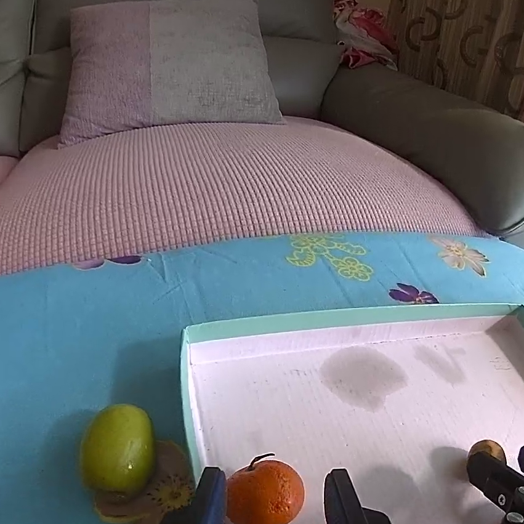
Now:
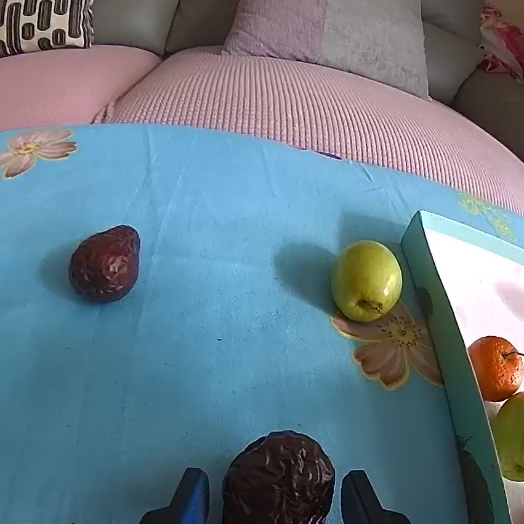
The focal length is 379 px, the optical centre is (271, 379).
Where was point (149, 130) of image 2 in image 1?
out of view
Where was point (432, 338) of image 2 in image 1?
hidden
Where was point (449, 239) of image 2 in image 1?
[236, 341]
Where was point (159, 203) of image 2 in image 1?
out of view
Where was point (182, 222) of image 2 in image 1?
out of view
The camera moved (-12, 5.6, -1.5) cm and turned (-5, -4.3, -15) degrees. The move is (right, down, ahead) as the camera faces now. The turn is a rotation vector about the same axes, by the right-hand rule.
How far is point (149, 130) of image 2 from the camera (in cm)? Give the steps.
In image 1: out of view, so can't triangulate
Depth by eye: about 25.5 cm
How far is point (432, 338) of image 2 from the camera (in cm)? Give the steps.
In image 1: hidden, so can't triangulate
Depth by eye: about 20.0 cm
